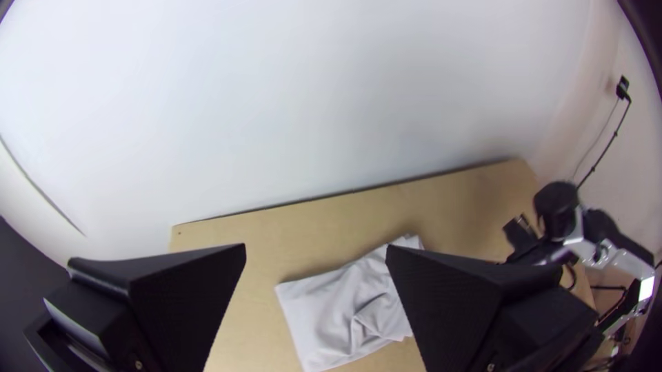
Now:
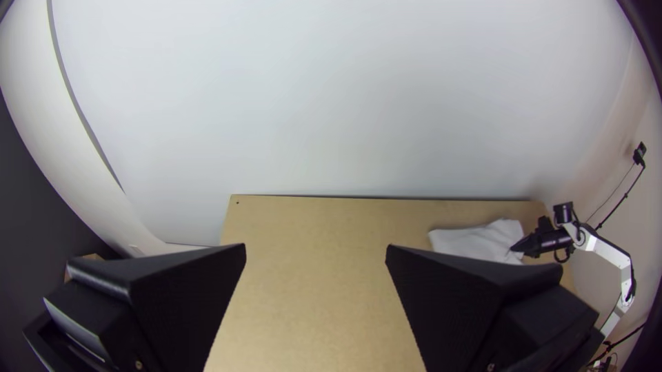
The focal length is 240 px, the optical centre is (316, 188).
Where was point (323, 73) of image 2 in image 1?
[198, 91]
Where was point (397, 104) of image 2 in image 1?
[296, 96]
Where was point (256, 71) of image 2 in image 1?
[139, 111]
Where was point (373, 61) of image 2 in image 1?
[246, 59]
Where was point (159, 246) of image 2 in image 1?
hidden
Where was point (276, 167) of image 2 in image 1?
[199, 193]
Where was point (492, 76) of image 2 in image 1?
[415, 29]
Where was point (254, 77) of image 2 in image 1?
[139, 117]
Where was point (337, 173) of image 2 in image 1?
[262, 184]
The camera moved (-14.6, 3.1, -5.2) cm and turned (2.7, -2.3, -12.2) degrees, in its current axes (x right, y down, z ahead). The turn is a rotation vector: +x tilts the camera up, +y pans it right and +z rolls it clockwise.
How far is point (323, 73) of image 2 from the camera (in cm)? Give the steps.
In image 1: (198, 91)
Lens distortion: too large to triangulate
Depth by eye ≈ 37.7 cm
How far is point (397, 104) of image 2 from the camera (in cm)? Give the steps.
In image 1: (296, 96)
Lens distortion: too large to triangulate
Depth by eye ≈ 42.6 cm
